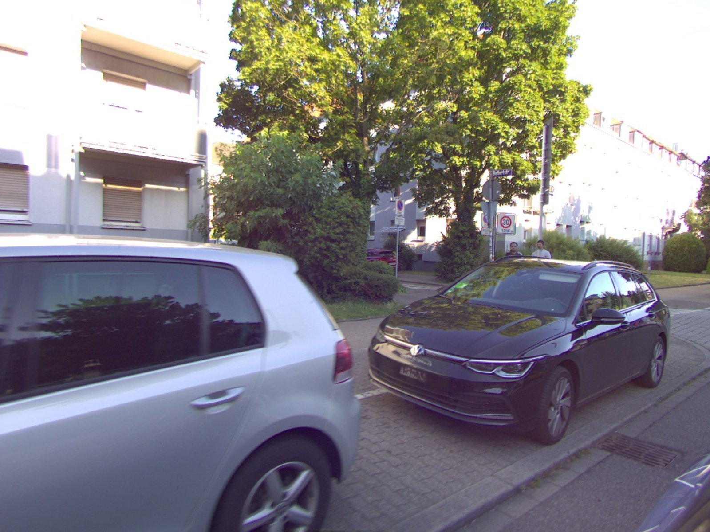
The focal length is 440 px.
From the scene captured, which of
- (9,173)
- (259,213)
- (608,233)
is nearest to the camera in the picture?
(259,213)

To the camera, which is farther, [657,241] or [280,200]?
[657,241]

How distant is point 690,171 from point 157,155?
57701 mm

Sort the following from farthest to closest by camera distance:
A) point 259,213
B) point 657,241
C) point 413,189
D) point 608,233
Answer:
1. point 657,241
2. point 608,233
3. point 413,189
4. point 259,213

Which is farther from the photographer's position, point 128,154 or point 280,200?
point 128,154

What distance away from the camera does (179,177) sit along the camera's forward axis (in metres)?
13.1

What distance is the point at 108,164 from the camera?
38.6ft

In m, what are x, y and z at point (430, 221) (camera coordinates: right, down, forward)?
(4.96, -2.85, 29.39)

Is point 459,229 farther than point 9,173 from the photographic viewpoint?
Yes

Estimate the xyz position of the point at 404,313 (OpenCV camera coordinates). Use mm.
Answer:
(495, 457, 4419)

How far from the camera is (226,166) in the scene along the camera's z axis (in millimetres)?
11445

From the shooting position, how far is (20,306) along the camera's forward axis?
4.66 ft

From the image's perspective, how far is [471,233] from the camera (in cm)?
2049

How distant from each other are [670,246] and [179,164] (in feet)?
150

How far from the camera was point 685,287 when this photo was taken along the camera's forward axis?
21764 millimetres

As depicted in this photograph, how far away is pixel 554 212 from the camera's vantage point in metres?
28.9

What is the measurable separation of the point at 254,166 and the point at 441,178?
15.5m

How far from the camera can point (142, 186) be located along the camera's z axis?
1247cm

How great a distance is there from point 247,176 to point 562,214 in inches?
1006

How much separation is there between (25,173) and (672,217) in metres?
55.1

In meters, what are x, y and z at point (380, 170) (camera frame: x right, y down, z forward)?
(0.87, -3.14, 15.08)

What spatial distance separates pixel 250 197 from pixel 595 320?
7817 mm

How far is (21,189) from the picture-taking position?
10.8 meters
